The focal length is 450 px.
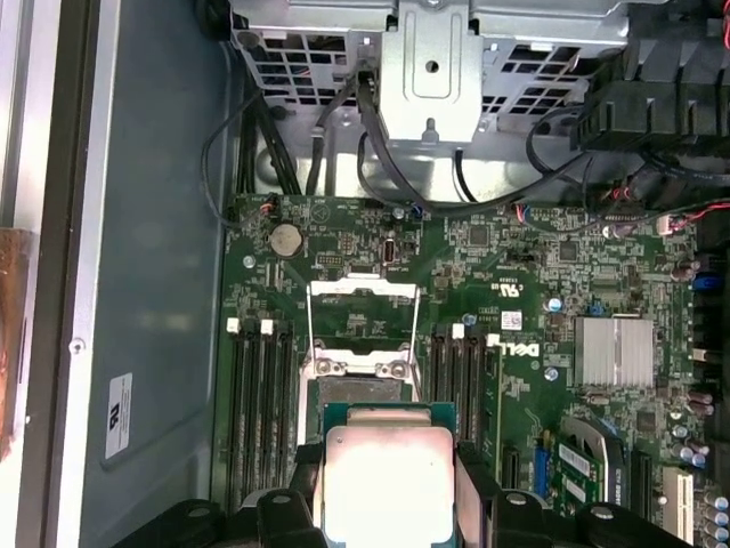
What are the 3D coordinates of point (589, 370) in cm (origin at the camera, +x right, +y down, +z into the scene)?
(13.7, 5.6, 27.3)

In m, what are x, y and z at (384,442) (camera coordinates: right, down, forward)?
(0.007, 0.053, 0.148)

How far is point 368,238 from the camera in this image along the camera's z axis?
0.291 m

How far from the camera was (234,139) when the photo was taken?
301mm

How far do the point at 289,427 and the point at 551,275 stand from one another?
19.2cm

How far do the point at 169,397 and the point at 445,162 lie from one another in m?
0.221

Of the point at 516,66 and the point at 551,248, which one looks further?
the point at 551,248

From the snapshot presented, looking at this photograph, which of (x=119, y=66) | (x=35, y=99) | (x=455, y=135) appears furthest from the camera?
(x=35, y=99)

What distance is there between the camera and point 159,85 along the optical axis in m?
0.185

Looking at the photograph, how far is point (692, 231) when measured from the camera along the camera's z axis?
290mm

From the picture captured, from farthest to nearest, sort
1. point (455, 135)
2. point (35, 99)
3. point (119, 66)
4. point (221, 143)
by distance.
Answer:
point (35, 99), point (221, 143), point (455, 135), point (119, 66)

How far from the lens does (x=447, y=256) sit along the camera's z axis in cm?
29.0

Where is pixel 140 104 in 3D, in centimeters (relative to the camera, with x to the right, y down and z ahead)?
(-8.2, -6.5, 16.7)

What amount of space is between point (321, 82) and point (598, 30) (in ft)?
0.488

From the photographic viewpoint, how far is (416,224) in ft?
0.955

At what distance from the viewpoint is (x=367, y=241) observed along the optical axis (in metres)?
0.291

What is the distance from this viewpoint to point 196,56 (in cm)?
23.2

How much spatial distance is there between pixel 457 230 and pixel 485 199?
0.110 feet

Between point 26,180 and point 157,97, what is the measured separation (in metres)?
0.201

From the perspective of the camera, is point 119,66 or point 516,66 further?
point 516,66

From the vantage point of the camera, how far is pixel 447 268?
28.9 cm

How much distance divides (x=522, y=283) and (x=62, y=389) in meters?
0.248
